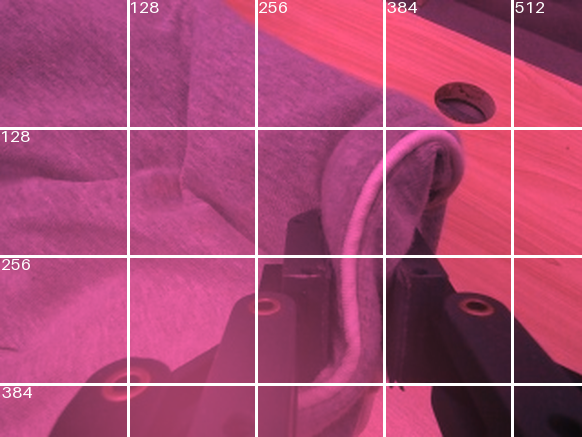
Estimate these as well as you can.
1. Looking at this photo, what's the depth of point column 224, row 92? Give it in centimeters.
about 13.5 cm
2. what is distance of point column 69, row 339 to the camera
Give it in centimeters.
about 12.4 cm
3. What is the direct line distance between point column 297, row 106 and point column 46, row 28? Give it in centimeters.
about 9.5 cm
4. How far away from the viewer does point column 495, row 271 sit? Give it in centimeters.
about 23.5 cm
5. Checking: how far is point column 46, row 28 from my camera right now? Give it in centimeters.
about 14.1 cm
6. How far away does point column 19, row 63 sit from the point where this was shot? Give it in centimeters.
about 13.6 cm
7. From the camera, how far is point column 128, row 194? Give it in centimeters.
about 13.6 cm
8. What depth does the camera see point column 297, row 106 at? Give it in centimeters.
about 11.9 cm
